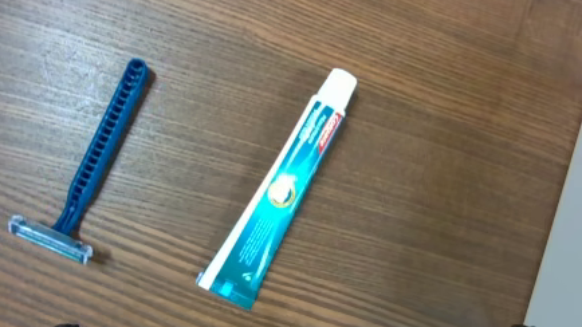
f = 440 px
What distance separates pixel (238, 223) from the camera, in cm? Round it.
24 centimetres
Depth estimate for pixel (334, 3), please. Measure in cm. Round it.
27 centimetres
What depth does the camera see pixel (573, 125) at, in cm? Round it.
28 centimetres
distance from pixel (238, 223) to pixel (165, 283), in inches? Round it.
2 inches
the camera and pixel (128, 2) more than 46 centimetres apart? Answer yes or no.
no
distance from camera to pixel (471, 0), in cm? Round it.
28 centimetres
